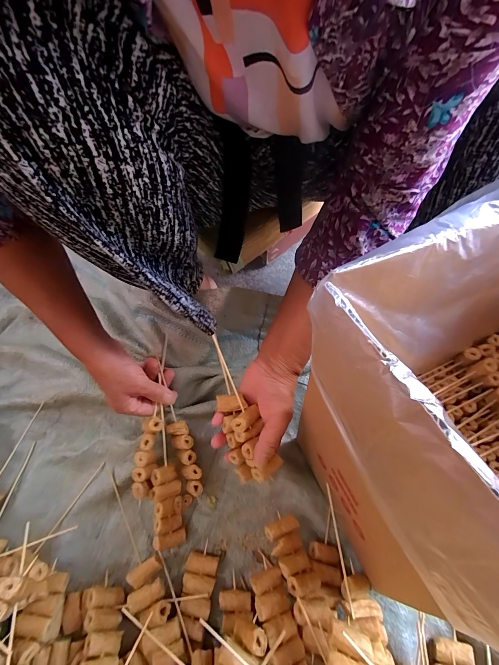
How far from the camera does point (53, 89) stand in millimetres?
144

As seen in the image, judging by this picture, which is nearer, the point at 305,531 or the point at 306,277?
the point at 306,277

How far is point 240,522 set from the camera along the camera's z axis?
39.3 centimetres

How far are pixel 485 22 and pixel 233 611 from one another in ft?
1.80

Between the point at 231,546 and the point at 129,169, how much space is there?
1.429 feet

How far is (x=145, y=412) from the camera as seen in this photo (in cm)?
40.0

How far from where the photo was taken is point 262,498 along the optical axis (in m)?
0.41

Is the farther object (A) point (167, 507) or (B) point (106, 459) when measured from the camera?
(B) point (106, 459)

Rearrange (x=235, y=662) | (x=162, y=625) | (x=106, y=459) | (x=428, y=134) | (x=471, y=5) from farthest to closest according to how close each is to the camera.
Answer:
(x=106, y=459) → (x=162, y=625) → (x=235, y=662) → (x=428, y=134) → (x=471, y=5)

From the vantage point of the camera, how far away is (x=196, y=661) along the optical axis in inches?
11.83

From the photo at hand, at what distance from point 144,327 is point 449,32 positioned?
45.4 centimetres

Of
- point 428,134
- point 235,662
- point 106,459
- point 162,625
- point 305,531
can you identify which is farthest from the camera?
point 106,459

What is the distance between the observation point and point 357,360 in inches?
6.04

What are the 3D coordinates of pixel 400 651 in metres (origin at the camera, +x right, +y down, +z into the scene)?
(0.164, 0.347, 0.315)

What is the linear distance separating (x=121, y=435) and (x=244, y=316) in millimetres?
260

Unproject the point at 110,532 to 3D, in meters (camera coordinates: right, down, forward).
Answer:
(-0.187, 0.268, 0.389)

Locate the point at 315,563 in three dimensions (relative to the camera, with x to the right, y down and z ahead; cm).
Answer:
(7.8, 27.4, 34.5)

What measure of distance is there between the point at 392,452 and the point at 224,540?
330mm

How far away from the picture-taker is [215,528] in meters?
0.39

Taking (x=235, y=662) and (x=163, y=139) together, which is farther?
(x=235, y=662)

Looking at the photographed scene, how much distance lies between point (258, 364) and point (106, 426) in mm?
275

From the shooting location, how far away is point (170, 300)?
29.2 centimetres

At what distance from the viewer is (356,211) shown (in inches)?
10.92
